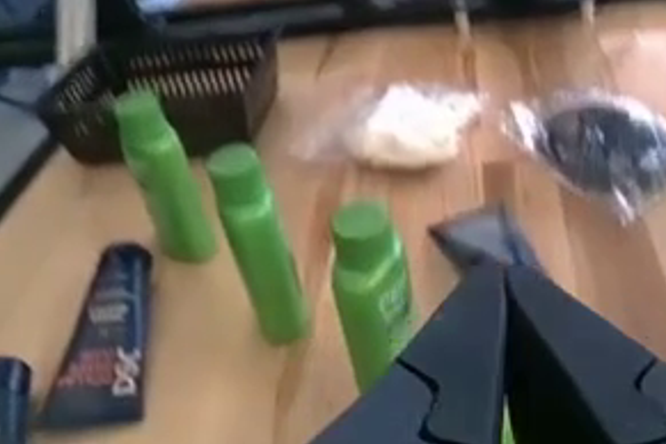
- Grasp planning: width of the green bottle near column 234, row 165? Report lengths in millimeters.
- 25 mm
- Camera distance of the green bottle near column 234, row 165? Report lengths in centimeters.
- 31.9 cm
